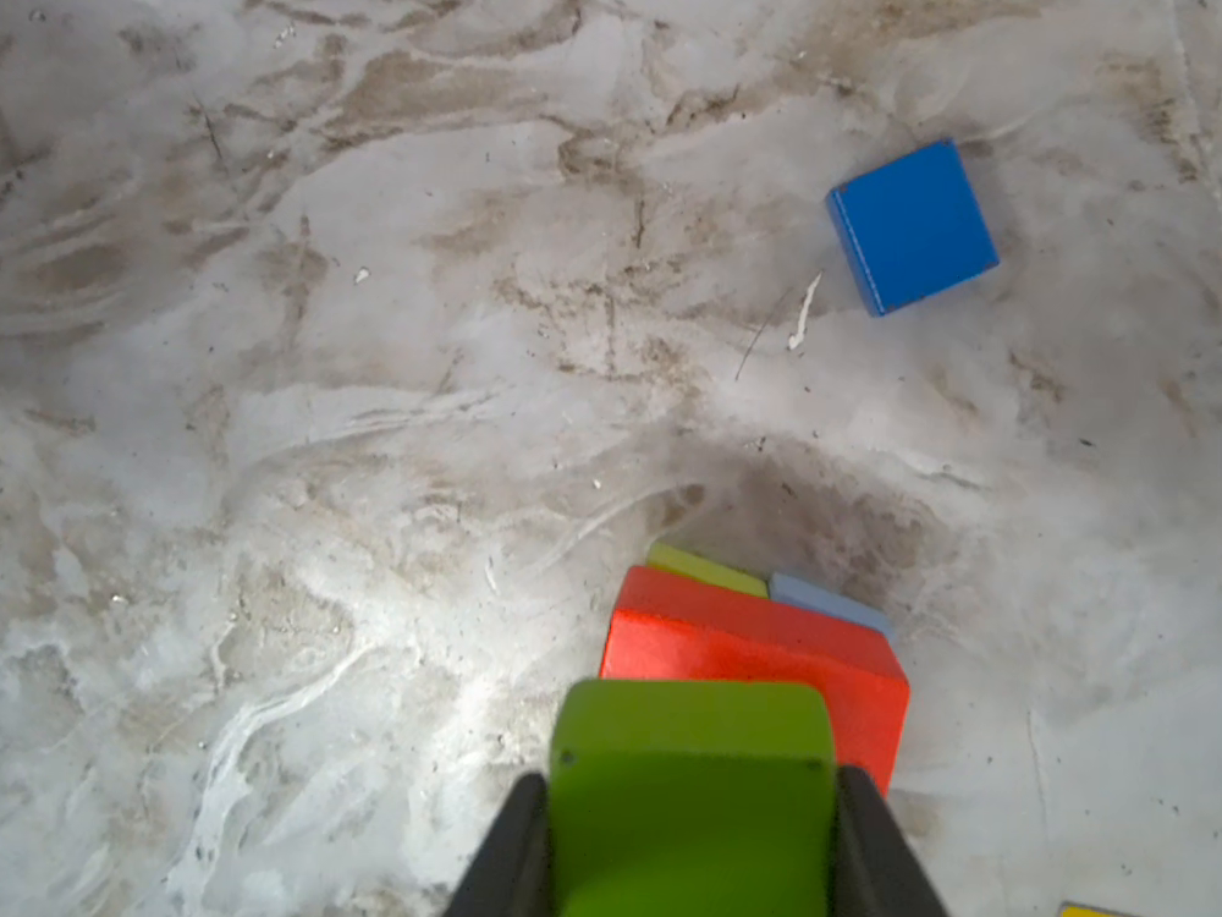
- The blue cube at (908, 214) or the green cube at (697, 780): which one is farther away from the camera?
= blue cube
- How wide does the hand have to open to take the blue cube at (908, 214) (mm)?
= 31
